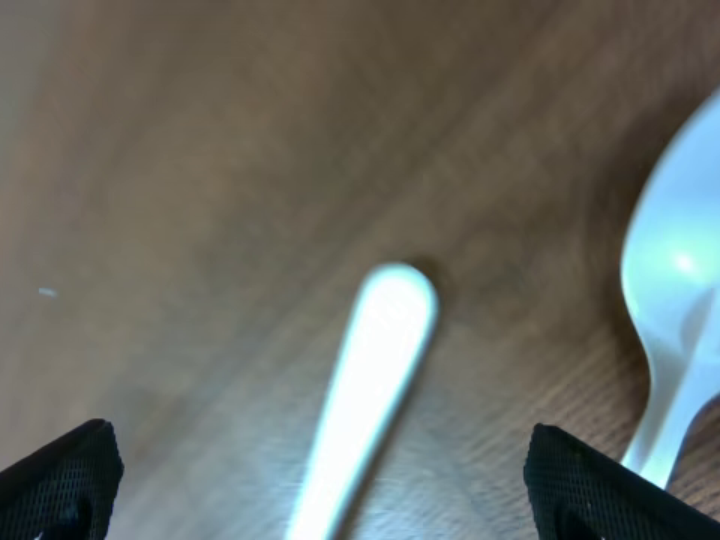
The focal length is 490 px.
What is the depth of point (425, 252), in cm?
14.3
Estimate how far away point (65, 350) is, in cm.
25.6
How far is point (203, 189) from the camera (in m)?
0.203
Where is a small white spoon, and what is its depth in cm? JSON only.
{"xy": [395, 308], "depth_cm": 14.3}
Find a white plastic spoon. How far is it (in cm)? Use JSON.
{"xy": [714, 248], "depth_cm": 9.9}
